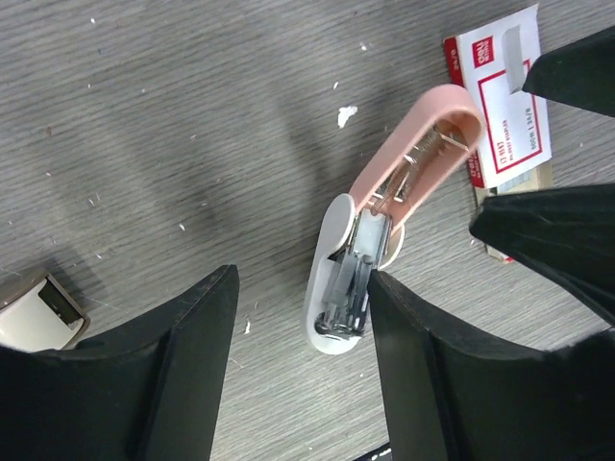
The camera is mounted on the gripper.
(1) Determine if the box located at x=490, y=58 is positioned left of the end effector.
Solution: No
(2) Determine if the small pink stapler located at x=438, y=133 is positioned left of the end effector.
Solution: No
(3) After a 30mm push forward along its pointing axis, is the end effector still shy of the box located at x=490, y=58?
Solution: Yes
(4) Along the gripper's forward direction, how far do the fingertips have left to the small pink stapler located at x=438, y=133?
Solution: 2.8cm
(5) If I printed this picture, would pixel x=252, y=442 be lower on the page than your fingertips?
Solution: Yes
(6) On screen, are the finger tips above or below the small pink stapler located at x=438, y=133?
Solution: Below
